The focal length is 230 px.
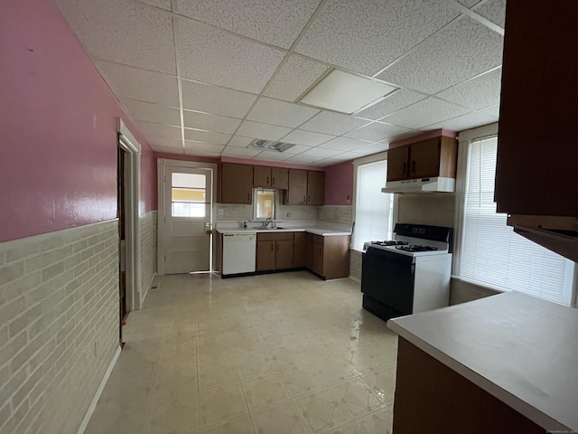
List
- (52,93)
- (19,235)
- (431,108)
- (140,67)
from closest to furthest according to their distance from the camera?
(19,235), (52,93), (140,67), (431,108)

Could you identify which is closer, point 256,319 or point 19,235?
point 19,235

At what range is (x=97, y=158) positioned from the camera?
5.18 ft

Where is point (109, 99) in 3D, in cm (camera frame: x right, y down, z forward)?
(-144, -94, 186)

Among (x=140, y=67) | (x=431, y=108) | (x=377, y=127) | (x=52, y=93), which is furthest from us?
(x=377, y=127)

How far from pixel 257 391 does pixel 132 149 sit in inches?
106

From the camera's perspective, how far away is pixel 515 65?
25.3 inches

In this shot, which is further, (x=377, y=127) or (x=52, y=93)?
(x=377, y=127)

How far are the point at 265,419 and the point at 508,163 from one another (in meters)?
1.82

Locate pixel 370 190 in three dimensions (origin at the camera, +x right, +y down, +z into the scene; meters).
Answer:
(1.41, -0.46, 4.00)

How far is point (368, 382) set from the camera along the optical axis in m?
1.82

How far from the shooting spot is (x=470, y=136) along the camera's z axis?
2609 mm

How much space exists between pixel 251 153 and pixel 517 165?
12.7ft

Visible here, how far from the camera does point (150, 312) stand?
287 cm

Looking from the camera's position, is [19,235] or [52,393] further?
[52,393]

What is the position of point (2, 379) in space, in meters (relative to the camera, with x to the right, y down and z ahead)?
(-0.97, 0.55, 0.79)

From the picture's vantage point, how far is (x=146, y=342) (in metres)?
2.26

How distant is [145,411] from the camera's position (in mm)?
1505

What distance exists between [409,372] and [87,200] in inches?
77.8

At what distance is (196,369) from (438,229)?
301 centimetres

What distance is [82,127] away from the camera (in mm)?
1367

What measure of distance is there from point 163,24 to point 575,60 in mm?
1593

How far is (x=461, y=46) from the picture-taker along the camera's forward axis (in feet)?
4.26
